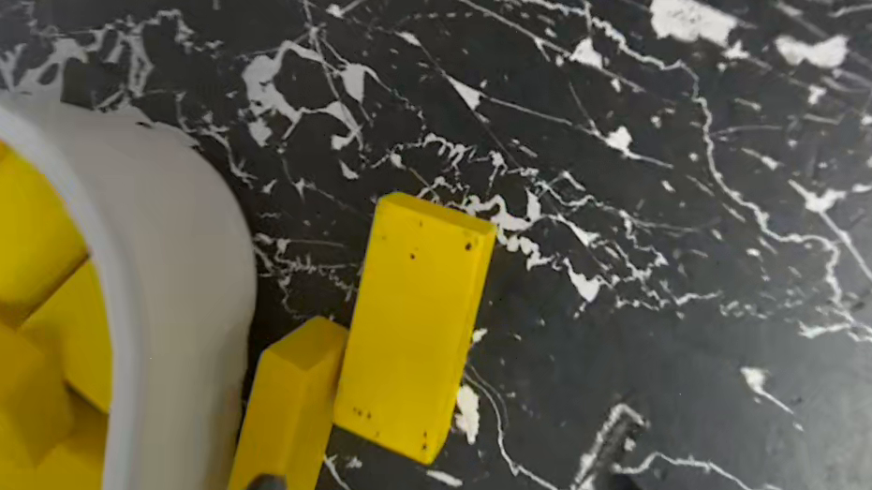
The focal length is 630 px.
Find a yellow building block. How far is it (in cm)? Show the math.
Pixel: (430, 246)
Opposite edges: (382, 444), (440, 206)
Size in the image = sqrt((440 - 382)**2 + (444 - 206)**2) = 245 px
Physical size ~ 6.1 cm
Distance = focal length * physical size / size in the image = 630 * 6.1 / 245 = 15.7 cm
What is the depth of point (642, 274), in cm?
15.7
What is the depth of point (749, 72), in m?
0.147
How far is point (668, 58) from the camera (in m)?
0.152
